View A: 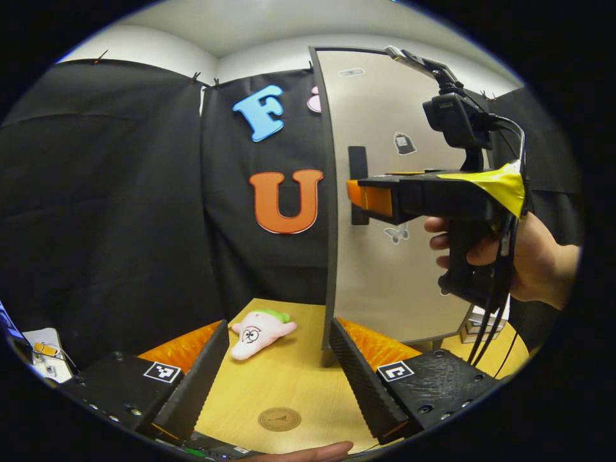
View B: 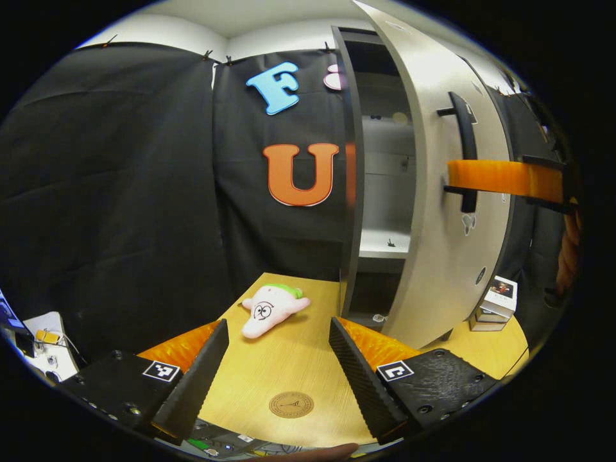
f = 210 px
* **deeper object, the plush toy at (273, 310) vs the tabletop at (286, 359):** plush toy
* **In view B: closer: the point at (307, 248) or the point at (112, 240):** point at (112, 240)
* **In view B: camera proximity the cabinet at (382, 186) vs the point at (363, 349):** point at (363, 349)
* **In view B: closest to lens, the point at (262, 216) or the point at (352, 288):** point at (352, 288)
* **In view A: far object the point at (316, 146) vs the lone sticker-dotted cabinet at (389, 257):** point at (316, 146)
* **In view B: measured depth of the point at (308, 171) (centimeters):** 82.0
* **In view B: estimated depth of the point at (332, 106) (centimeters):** 74.5
